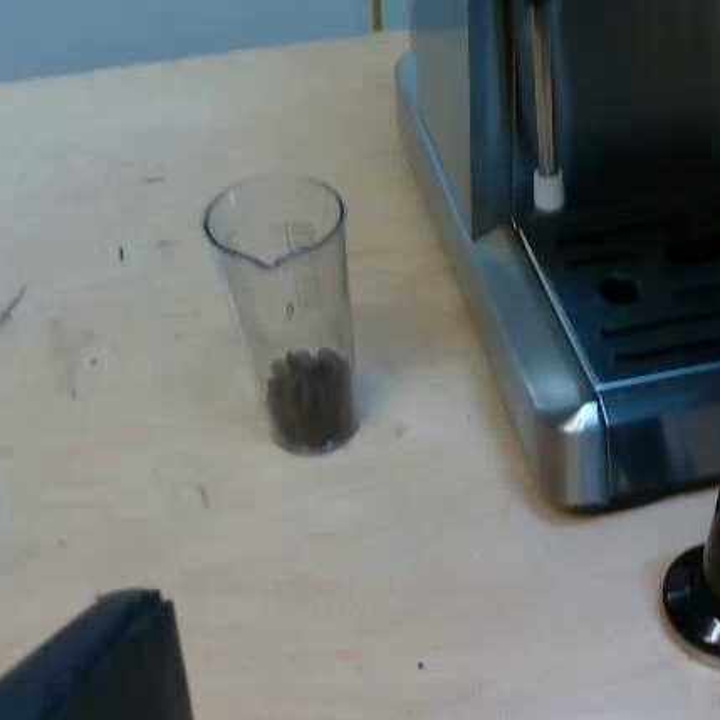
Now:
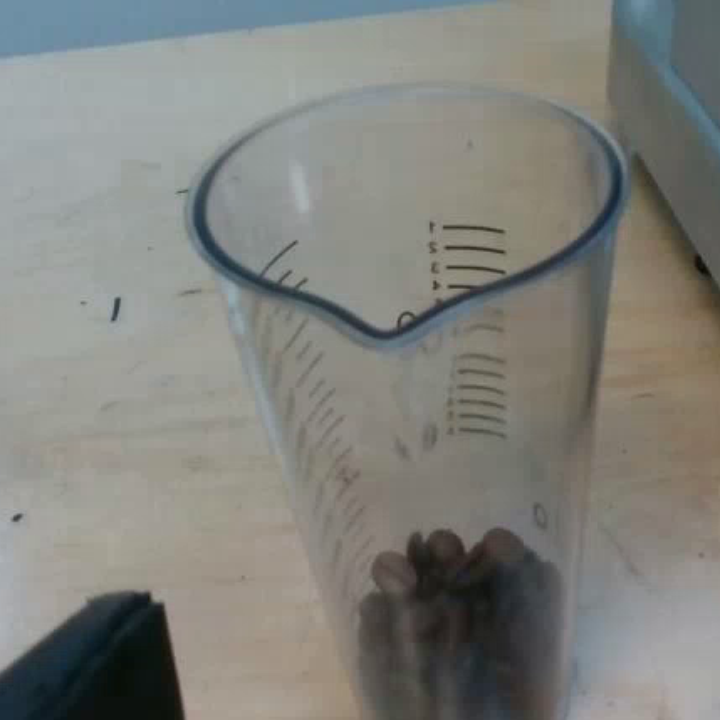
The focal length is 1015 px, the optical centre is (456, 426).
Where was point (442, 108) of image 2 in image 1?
[287, 187]
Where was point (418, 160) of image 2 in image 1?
[280, 205]
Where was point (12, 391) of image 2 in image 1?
[71, 300]
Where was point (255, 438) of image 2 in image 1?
[207, 320]
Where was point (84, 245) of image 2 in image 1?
[91, 215]
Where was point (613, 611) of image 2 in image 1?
[381, 388]
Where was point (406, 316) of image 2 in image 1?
[279, 261]
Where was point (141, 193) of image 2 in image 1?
[118, 181]
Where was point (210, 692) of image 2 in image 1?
[201, 429]
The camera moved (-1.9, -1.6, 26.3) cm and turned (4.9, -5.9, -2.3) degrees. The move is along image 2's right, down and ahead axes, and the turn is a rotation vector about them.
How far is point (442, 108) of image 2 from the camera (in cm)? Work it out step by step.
In image 1: (287, 187)
Lens distortion: small
Without the rotation = (287, 187) rotated by (-4.9, 5.9, 2.3) degrees = (403, 275)
Parallax in y = 275 - 108 = 167 px
Pixels from centre = 275 - 426 = -151 px
Depth = (focal length * move down - pixels from centre * move ahead) / parallax = (1015 * (-1.6) - (-151) * 26.3) / 167 = (-1624 - (-3971.3)) / 167 = 2347.3 / 167 = 14.1 cm
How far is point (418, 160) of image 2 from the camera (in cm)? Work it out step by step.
In image 1: (280, 205)
Lens distortion: small
Without the rotation = (280, 205) rotated by (-4.9, 5.9, 2.3) degrees = (395, 292)
Parallax in y = 292 - 160 = 132 px
Pixels from centre = 292 - 426 = -134 px
Depth = (focal length * move down - pixels from centre * move ahead) / parallax = (1015 * (-1.6) - (-134) * 26.3) / 132 = (-1624 - (-3524.2)) / 132 = 1900.2 / 132 = 14.4 cm
